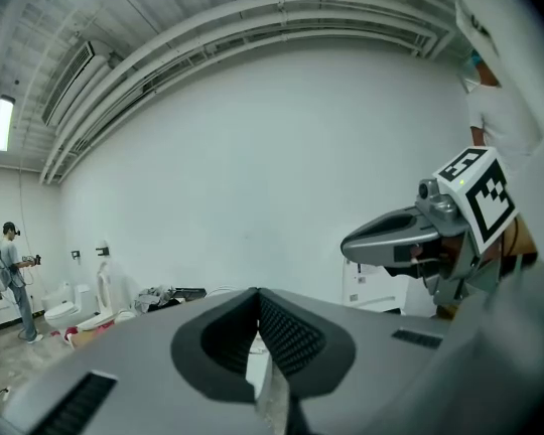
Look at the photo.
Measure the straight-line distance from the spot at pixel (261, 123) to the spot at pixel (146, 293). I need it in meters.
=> 1.421 m
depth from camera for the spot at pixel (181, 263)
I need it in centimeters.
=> 100.9 cm
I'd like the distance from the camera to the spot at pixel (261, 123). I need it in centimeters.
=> 91.5 cm
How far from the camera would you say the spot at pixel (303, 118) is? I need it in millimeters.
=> 889 mm
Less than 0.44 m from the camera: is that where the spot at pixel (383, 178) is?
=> no
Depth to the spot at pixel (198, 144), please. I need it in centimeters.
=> 96.3 cm
